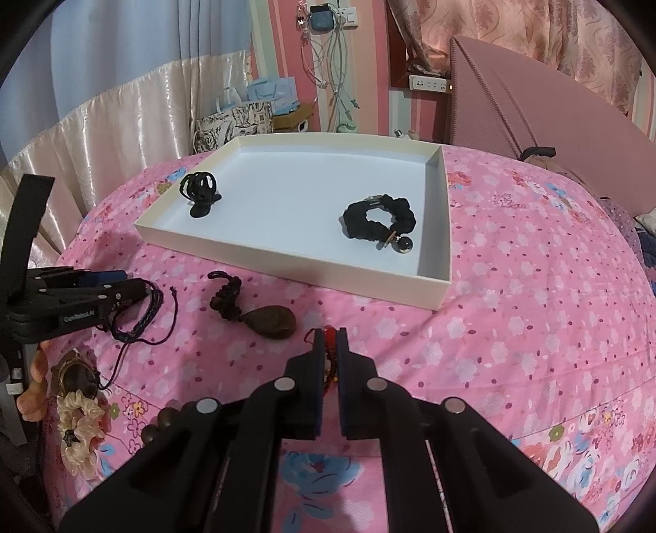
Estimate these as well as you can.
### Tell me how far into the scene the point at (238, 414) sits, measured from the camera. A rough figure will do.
~6 centimeters.

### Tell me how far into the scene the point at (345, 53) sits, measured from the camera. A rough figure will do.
~70 centimeters.

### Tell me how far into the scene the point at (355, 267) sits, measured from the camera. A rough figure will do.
~16 centimeters.

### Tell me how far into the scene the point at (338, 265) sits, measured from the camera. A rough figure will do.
~17 centimeters.

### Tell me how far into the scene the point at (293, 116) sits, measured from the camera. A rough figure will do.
~73 centimeters.

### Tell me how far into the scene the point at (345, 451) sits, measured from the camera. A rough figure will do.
~11 centimeters.

